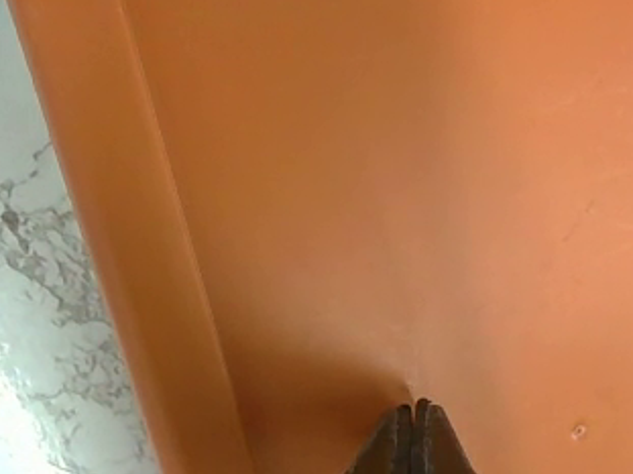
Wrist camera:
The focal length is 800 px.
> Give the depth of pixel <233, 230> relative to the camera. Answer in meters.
The estimated depth of pixel <233, 230> from the camera is 0.134 m.
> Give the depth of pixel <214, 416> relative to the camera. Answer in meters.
The estimated depth of pixel <214, 416> from the camera is 0.135 m.
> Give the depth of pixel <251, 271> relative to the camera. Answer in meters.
The estimated depth of pixel <251, 271> from the camera is 0.136 m.
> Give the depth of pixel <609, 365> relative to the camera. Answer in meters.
The estimated depth of pixel <609, 365> from the camera is 0.159 m.
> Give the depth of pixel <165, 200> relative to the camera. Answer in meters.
The estimated depth of pixel <165, 200> from the camera is 0.130 m.
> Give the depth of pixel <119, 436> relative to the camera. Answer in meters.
The estimated depth of pixel <119, 436> from the camera is 0.280 m.
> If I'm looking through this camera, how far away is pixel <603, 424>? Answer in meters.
From the lens, pixel <603, 424> is about 0.161 m away.
